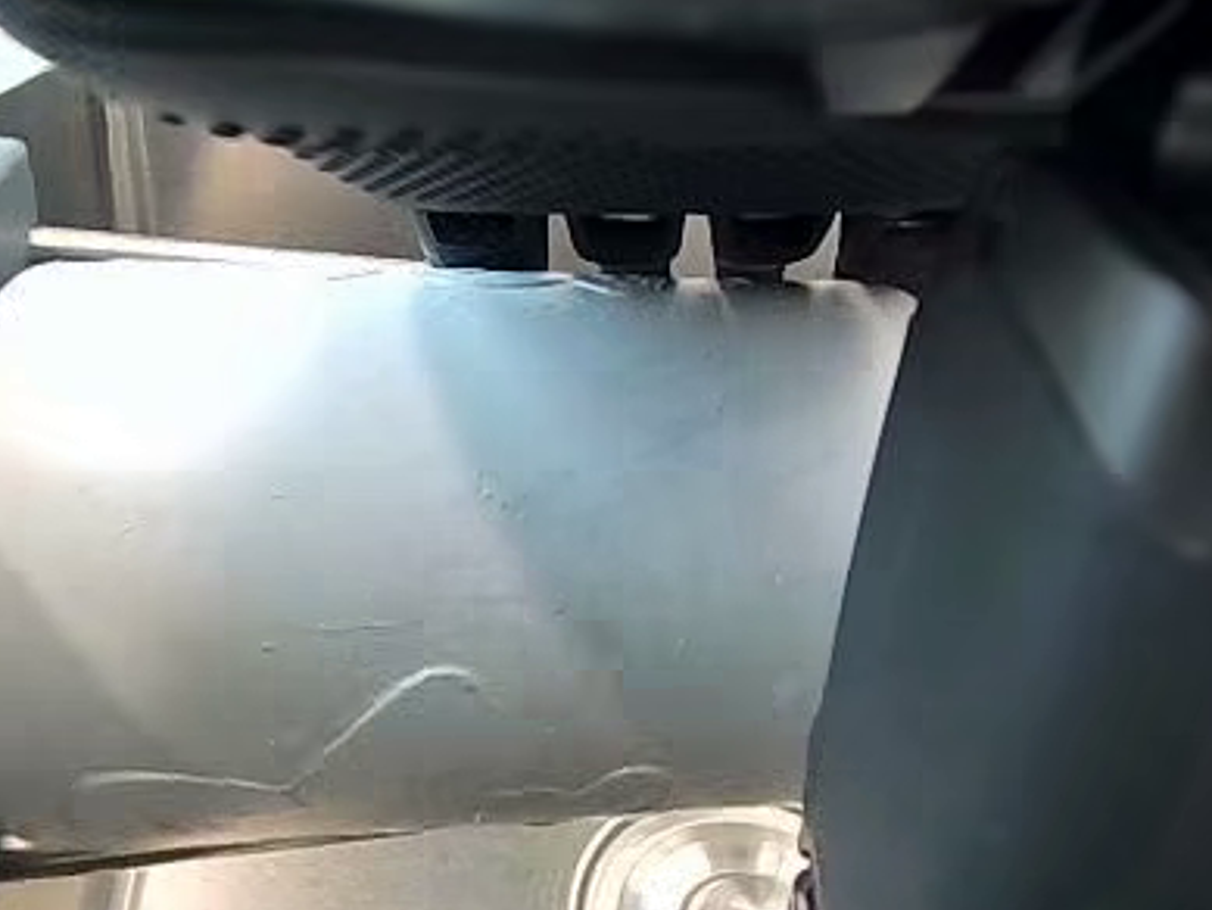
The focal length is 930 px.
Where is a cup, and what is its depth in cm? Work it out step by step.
Pixel: (409, 518)
Edges: (415, 830), (424, 269)
Apparent size = sqrt((424 - 415)^2 + (830 - 269)^2) = 561 px
Actual size ≈ 5.4 cm
Distance from the camera = focal length * actual size / apparent size = 930 * 5.4 / 561 = 9.0 cm
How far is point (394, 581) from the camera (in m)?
0.081
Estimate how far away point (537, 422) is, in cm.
8.6
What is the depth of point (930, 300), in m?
0.065
